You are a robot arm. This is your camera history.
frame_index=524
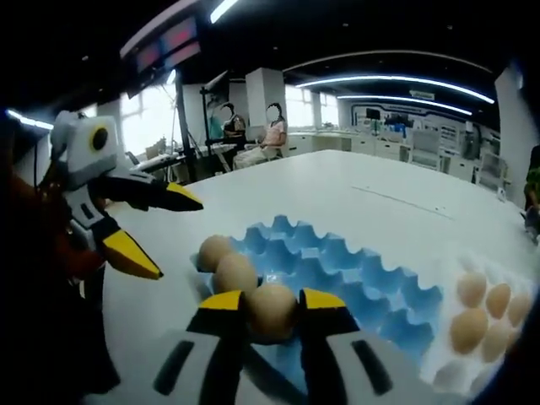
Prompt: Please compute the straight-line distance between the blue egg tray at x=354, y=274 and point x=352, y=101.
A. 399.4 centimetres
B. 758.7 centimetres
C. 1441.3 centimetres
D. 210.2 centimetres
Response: B

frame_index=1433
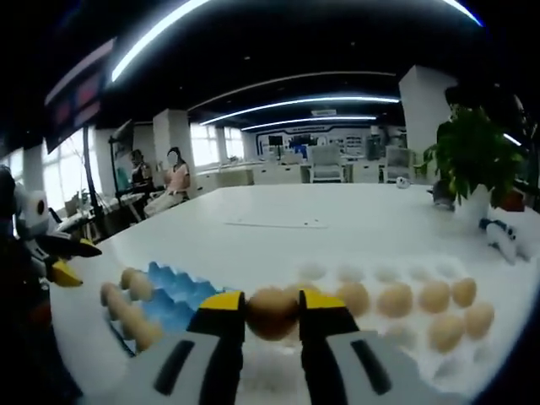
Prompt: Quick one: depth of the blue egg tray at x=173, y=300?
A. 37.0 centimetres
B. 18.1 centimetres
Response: B

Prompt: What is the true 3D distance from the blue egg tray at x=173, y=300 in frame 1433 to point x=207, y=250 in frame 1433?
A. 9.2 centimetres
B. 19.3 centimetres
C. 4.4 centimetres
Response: B

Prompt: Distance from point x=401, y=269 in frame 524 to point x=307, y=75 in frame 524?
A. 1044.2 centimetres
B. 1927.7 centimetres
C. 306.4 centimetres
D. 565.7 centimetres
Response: D

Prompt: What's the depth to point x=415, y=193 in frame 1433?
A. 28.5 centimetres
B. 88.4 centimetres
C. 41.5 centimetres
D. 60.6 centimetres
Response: D

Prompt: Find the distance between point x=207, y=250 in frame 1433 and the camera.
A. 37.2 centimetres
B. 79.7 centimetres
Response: A

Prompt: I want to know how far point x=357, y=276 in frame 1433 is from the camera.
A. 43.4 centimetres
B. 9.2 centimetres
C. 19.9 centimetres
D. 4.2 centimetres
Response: C

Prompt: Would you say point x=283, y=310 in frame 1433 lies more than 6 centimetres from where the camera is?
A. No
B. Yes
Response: B

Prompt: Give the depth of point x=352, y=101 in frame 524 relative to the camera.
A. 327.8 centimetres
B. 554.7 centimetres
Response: B

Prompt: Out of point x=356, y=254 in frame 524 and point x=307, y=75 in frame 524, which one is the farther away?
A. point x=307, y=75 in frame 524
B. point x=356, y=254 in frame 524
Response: A

